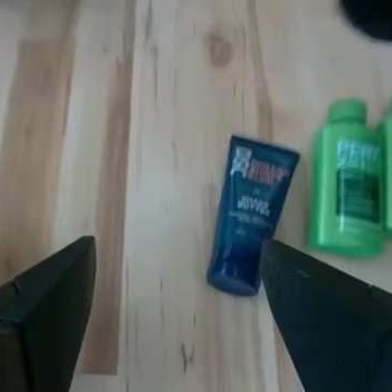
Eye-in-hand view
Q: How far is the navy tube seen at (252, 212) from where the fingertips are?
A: 11 cm
